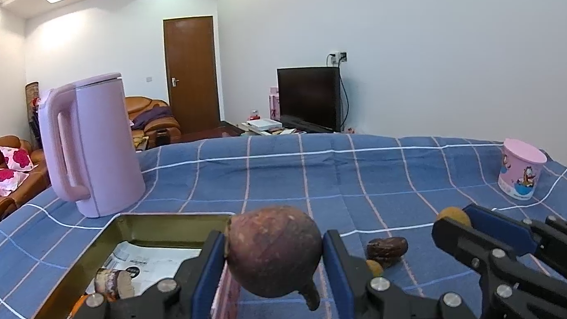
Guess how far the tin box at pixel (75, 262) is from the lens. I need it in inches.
6.5 in
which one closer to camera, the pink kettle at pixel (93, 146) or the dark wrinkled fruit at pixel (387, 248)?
The dark wrinkled fruit
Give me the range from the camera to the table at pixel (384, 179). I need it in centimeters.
38.1 cm
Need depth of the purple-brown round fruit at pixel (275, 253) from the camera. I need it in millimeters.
103 mm
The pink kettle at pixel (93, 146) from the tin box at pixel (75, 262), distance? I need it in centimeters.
19.5 cm
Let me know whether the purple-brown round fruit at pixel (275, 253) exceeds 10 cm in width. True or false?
False
